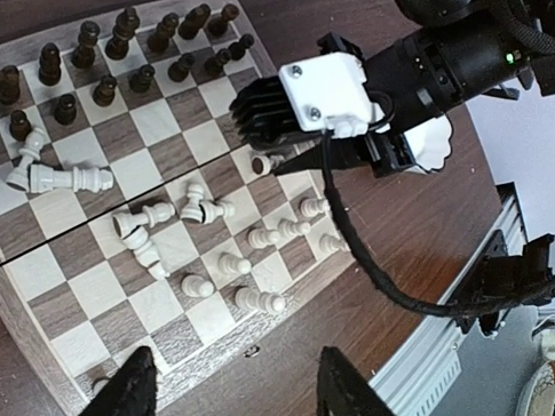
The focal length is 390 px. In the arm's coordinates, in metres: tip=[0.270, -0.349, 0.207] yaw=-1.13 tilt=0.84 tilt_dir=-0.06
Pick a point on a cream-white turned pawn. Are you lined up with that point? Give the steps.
Cream-white turned pawn: at (197, 287)
Where the gripper would land if it went straight down: (119, 308)
Gap right in the image ≈ 0.049 m
Gap up in the image ≈ 0.017 m
Image right, in the arm's axes = (cos(yaw), sin(yaw)) = (cos(-1.13), sin(-1.13)) = (0.427, -0.904)
Image up, in the arm's axes = (-sin(yaw), cos(yaw)) = (0.904, 0.427)
Move = gap right × image right + gap up × image up = 0.049 × (0.427, -0.904) + 0.017 × (0.904, 0.427) = (0.036, -0.037) m
Target = tip + move = (0.270, -0.349) + (0.036, -0.037) = (0.306, -0.386) m
Distance to move = √(0.036² + (-0.037)²) = 0.052 m
Lined up (within 0.02 m)? 0.052 ≥ 0.02, so no
